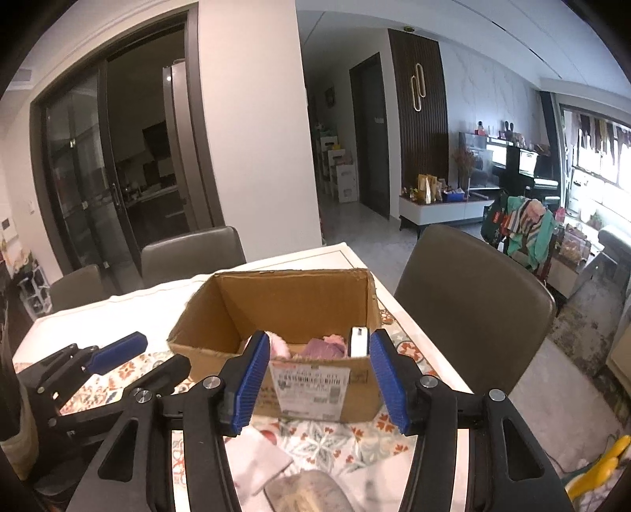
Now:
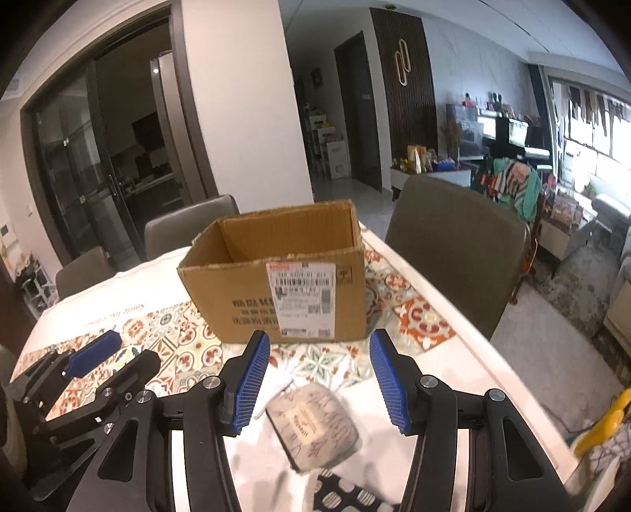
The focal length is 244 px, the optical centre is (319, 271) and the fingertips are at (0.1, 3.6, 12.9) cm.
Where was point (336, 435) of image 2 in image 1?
out of view
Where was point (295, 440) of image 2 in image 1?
out of view
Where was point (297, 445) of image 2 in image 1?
out of view
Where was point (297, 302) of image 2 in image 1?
[303, 393]
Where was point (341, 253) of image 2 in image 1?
[359, 359]
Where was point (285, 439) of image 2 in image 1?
out of view
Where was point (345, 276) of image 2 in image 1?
[359, 378]
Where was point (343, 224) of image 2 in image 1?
[358, 294]
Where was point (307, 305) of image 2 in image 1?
[313, 397]
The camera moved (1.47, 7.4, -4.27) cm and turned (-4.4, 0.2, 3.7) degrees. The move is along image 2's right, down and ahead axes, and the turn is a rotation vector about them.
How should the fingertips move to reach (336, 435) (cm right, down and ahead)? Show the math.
Same point in image 1: out of view, so can't triangulate
Depth by eye ≈ 20.0 cm
Right of the camera ≈ 1.7 cm
Down from the camera ≈ 16.2 cm
Offset = (right, down, depth) - fingertips = (1.7, 16.2, 20.0) - (0.1, 3.6, 12.9) = (1.6, 12.6, 7.1) cm
Would closing now pinch that exact spot? no
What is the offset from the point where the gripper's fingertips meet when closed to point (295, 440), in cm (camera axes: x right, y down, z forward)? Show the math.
Same point in image 1: out of view, so can't triangulate
Depth by eye ≈ 20.9 cm
Right of the camera ≈ -2.5 cm
Down from the camera ≈ 17.7 cm
Offset = (right, down, depth) - fingertips = (-2.5, 17.7, 20.9) - (0.1, 3.6, 12.9) = (-2.6, 14.1, 8.0) cm
Would closing now pinch that exact spot? no
